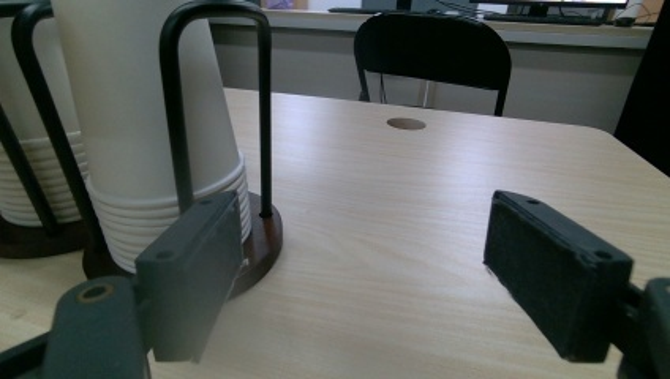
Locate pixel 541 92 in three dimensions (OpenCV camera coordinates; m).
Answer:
(0.825, -0.386, 1.360)

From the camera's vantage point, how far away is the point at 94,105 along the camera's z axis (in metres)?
0.135

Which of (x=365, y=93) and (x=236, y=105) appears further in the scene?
(x=365, y=93)

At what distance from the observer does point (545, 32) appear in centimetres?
125.4

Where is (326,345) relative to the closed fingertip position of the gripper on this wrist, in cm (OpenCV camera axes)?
(-1.2, 6.3, 4.1)

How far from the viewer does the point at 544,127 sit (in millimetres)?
445

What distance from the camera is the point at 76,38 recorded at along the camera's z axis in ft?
0.411

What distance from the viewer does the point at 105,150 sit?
0.144 m

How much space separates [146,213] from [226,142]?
48mm

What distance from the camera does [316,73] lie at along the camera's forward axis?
164.6 centimetres

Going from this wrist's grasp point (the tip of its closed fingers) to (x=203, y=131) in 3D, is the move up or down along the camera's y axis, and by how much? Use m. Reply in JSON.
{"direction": "up", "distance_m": 0.032}

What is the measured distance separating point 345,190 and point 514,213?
197mm

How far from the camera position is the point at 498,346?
0.511ft

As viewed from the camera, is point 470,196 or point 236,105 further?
point 236,105

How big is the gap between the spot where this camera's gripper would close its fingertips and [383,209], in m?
0.147

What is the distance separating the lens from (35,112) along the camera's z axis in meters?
0.177

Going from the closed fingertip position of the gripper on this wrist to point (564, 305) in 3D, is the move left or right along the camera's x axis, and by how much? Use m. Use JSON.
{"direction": "right", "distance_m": 0.038}

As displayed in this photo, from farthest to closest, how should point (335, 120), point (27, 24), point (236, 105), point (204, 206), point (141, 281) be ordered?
point (236, 105), point (335, 120), point (27, 24), point (204, 206), point (141, 281)

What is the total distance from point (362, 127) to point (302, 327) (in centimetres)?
29.8

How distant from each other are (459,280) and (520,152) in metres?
0.234

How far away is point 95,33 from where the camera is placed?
0.403 feet

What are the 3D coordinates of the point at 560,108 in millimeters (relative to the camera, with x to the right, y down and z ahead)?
(903, -324, 1364)

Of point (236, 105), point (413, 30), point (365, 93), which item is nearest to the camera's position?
point (236, 105)

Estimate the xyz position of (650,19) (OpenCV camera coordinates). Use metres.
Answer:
(1.277, -0.685, 1.386)

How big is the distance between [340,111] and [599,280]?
1.417 feet

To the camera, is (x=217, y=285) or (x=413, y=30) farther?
(x=413, y=30)

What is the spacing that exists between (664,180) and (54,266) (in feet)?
1.580
